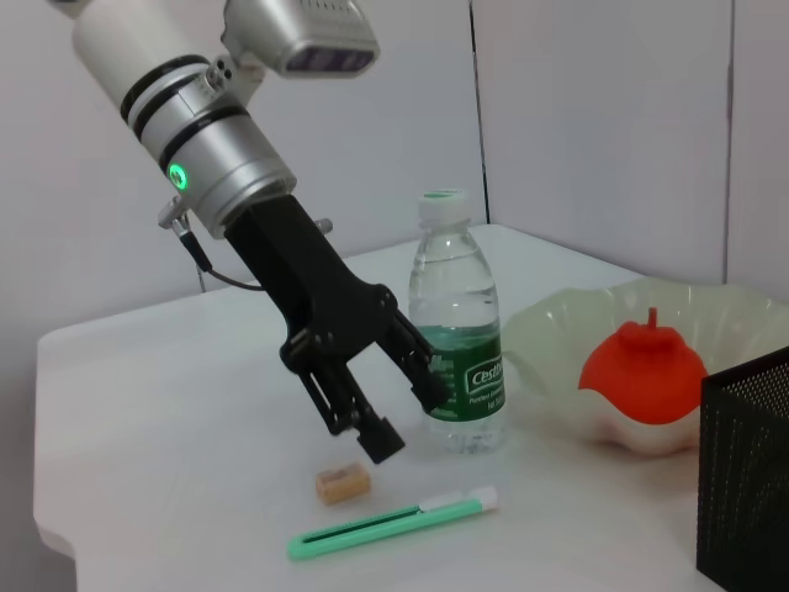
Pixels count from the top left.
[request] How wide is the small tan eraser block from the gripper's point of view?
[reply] about 19 mm
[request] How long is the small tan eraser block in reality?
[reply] about 34 mm
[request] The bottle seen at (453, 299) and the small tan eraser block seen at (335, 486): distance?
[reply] about 141 mm
